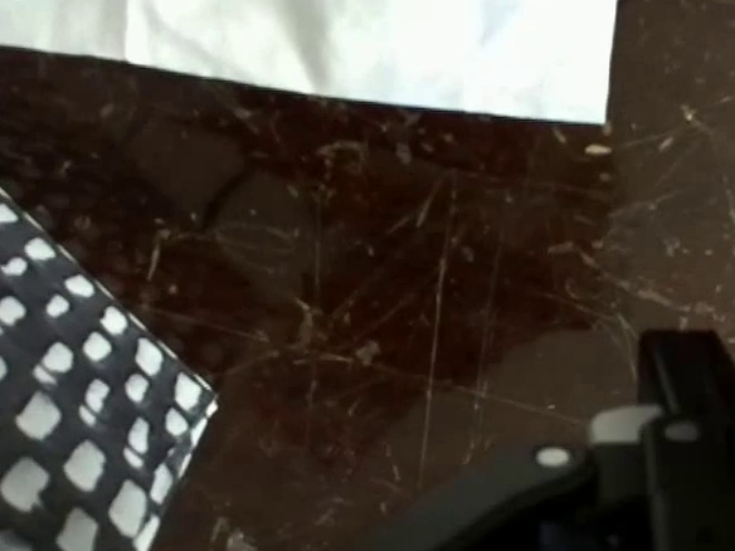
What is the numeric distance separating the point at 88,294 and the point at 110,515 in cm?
6.8

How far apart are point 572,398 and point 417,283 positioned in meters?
0.046

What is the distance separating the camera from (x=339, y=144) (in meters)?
0.205

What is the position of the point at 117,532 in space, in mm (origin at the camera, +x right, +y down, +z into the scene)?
(-33, 35, 132)

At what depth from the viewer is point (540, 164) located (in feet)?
0.674

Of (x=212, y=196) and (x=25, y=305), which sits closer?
(x=25, y=305)

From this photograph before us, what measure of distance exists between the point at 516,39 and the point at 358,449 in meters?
0.099

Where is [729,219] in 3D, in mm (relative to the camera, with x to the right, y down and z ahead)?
(85, -13, 207)

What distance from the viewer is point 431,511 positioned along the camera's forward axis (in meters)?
0.109

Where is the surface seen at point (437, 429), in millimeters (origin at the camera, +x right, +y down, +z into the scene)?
(16, 36, 215)

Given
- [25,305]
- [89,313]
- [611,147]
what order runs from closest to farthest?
[25,305] < [89,313] < [611,147]

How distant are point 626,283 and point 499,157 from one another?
42mm

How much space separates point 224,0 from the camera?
195mm

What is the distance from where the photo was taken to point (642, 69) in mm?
202

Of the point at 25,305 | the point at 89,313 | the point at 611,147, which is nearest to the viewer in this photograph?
the point at 25,305

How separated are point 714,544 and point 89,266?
0.499ft

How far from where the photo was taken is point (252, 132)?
0.670 ft

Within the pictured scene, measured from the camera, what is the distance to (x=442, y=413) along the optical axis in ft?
0.703

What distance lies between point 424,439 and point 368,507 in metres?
0.021

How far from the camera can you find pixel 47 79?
0.664ft

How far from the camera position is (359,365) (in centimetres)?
21.2

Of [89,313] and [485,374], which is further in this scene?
[485,374]

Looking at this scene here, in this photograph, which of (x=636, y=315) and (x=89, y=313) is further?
(x=636, y=315)
